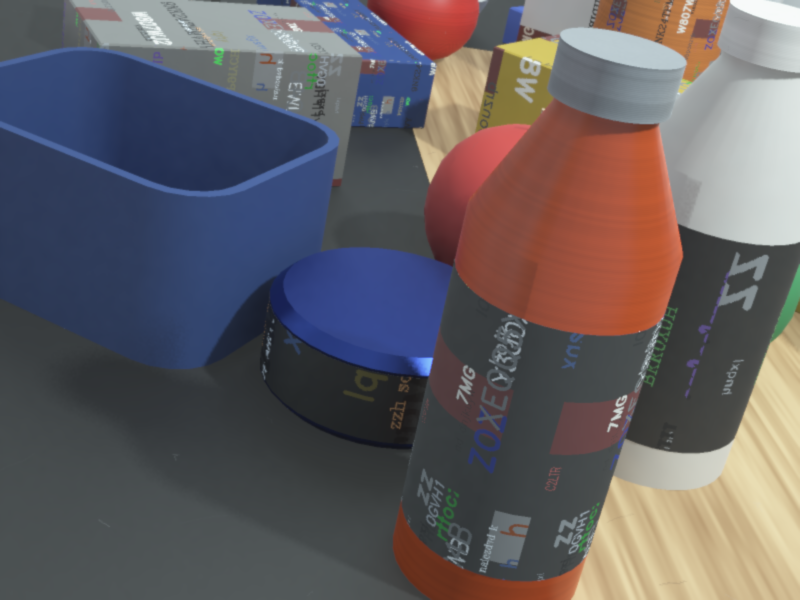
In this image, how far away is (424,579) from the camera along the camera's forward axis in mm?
328

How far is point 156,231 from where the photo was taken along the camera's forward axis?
15.16 inches

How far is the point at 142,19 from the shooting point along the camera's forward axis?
1.756ft

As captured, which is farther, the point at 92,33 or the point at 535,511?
the point at 92,33

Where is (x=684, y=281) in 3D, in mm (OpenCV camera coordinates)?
(86, -6, 364)

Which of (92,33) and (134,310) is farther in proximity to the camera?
(92,33)

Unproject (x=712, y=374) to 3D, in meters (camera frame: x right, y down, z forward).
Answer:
(0.098, 0.023, 0.376)

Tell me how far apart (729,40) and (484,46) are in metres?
0.517

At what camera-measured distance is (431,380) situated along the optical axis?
31.7 centimetres

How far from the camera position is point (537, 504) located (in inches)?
12.07

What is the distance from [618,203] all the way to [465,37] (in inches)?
20.44

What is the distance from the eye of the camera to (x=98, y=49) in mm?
491

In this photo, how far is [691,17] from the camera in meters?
0.669

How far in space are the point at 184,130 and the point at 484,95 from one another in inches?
7.30

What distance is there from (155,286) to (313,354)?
59 millimetres

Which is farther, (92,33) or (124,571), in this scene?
(92,33)

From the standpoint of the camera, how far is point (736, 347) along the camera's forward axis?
0.373 m

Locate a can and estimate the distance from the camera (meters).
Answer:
[355, 341], 0.376 meters
